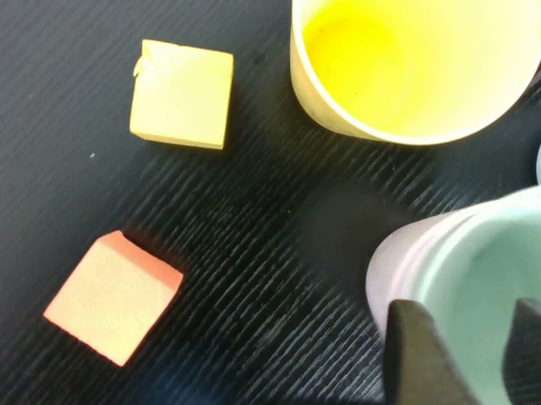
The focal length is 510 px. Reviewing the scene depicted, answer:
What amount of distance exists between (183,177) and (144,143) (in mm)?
24

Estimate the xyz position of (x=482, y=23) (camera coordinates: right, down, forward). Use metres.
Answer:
(0.070, -0.062, 0.172)

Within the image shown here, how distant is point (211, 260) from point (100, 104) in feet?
0.288

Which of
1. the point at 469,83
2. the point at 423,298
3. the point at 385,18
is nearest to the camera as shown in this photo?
the point at 423,298

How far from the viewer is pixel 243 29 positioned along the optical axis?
0.787 feet

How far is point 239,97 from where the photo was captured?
0.238 metres

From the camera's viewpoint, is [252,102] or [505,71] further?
[252,102]

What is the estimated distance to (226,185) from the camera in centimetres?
23.8

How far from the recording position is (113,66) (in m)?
0.236

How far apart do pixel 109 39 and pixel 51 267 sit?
0.350ft

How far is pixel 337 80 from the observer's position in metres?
0.234

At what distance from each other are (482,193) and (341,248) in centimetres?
7.3

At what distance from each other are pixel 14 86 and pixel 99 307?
0.378 feet

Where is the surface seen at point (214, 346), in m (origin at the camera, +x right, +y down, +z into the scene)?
(-0.027, 0.063, 0.235)

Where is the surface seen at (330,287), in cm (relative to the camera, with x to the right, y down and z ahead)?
(2.7, 3.7, 24.0)

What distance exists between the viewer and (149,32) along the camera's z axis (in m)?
0.236

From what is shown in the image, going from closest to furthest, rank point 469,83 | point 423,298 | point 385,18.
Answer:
point 423,298 → point 469,83 → point 385,18

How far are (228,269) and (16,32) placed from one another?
0.144 meters

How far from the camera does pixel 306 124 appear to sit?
0.790 ft

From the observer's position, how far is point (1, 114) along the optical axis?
0.234 m

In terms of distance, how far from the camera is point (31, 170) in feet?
0.768

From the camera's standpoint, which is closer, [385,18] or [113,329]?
[113,329]
